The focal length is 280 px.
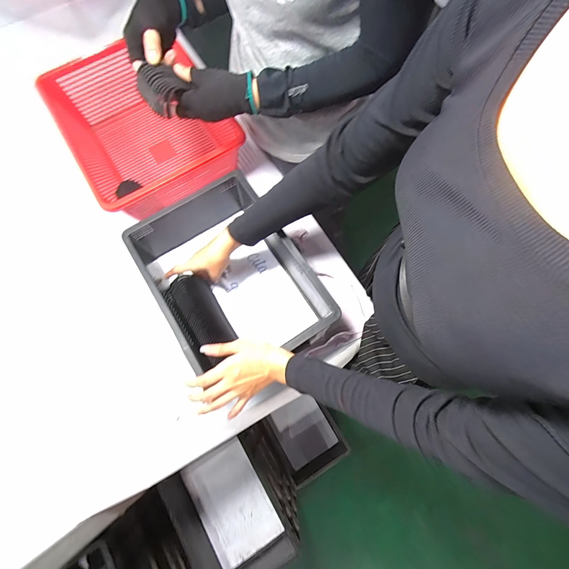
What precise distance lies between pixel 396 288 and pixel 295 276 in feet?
0.792

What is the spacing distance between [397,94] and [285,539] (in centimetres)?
105.8

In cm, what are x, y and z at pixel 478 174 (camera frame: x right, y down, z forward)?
(12.4, -7.0, 18.1)

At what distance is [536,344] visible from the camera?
5.93 inches

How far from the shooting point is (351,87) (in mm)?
417

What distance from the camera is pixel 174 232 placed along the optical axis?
1.880 ft

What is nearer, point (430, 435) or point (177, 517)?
point (430, 435)

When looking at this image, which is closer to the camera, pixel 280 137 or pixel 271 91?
pixel 271 91

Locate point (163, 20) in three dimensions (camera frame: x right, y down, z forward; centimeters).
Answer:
(-18.2, -39.8, 42.7)

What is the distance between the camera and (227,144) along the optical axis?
548mm

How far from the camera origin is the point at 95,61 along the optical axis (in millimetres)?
628

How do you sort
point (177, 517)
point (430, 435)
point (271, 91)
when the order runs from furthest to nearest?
point (177, 517) → point (271, 91) → point (430, 435)

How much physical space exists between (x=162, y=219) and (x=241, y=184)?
16.6 centimetres

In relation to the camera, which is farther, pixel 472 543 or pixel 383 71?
pixel 472 543

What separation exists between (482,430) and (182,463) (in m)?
0.474

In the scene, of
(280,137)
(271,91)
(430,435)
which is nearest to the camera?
(430,435)

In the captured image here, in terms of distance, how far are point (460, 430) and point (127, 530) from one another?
0.826 meters

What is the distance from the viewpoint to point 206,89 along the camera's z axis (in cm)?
42.6

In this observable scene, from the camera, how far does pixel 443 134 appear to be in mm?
222

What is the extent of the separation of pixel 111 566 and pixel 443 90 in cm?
101.2

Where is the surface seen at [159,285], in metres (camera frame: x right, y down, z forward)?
(-0.239, 0.001, 0.544)

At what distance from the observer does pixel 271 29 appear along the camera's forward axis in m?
0.415

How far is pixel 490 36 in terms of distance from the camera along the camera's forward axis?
0.185 metres
